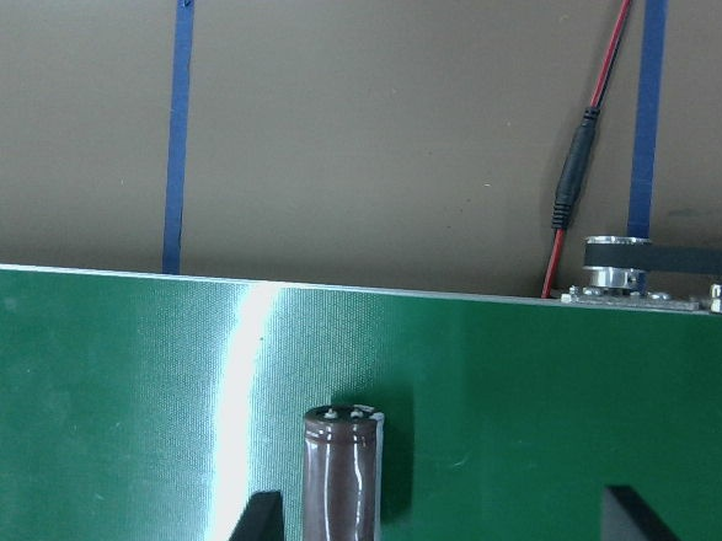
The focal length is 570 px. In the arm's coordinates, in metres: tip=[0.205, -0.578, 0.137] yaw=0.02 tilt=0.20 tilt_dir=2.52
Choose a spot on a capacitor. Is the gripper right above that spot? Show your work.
Capacitor: at (342, 435)
Going straight down, the gripper lands at: (454, 449)
Gap right in the picture ≈ -0.039 m
Gap up in the picture ≈ 0.010 m
Picture right, in the arm's axes = (cos(yaw), sin(yaw)) = (cos(0.02), sin(0.02)) = (1.000, 0.020)
Picture up, in the arm's axes = (-sin(yaw), cos(yaw)) = (-0.020, 1.000)
Move = gap right × picture right + gap up × picture up = -0.039 × (1.000, 0.020) + 0.010 × (-0.020, 1.000) = (-0.039, 0.009) m
Target = tip + move = (0.205, -0.578) + (-0.039, 0.009) = (0.166, -0.569) m
Length of the move = √((-0.039)² + 0.009²) = 0.040 m
Lined up (within 0.02 m)? 0.040 ≥ 0.02, so no
